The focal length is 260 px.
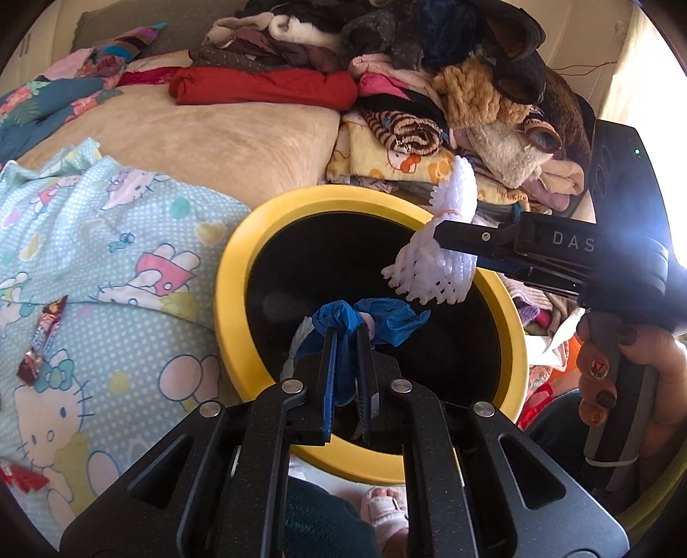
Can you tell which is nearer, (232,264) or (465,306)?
(232,264)

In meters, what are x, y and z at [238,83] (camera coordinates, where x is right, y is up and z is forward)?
(-0.260, 0.470, 0.491)

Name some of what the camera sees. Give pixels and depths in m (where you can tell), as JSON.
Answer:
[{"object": "crumpled blue glove", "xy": [387, 318], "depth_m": 0.131}, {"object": "yellow-rimmed black trash bin", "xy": [234, 275], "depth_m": 0.155}, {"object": "light blue Hello Kitty sheet", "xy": [107, 241]}]

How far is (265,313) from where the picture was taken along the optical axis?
0.17 meters

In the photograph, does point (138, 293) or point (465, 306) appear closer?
point (138, 293)

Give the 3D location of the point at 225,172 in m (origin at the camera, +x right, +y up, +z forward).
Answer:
(-0.150, 0.128, 0.297)

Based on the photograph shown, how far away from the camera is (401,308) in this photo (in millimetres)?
135

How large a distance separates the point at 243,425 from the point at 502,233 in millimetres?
146

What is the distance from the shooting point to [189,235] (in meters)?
0.20

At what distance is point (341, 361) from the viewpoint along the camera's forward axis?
0.11 m

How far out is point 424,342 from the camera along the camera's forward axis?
0.23 metres

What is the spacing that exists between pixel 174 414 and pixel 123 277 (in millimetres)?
110

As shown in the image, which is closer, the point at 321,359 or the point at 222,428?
the point at 222,428

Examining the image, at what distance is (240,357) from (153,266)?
0.12m

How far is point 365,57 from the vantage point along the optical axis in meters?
0.56

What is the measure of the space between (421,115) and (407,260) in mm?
632

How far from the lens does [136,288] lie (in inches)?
5.93

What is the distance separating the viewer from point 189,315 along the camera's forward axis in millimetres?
164
